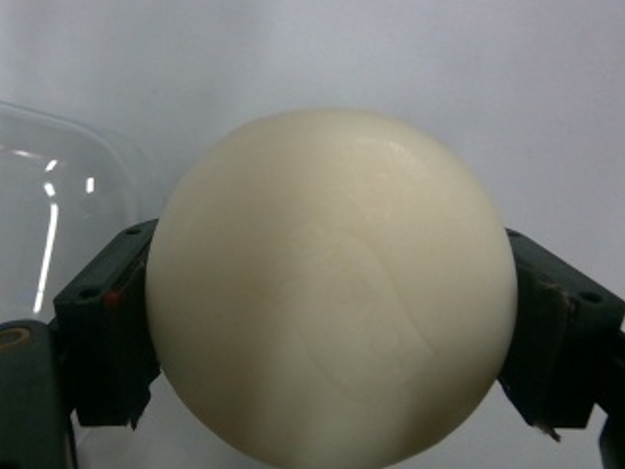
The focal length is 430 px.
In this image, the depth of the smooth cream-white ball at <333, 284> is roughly 6.5 cm.
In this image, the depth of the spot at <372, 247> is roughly 6.5 cm.
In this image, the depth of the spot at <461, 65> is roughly 12.6 cm.
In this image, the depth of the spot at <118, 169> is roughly 12.2 cm.
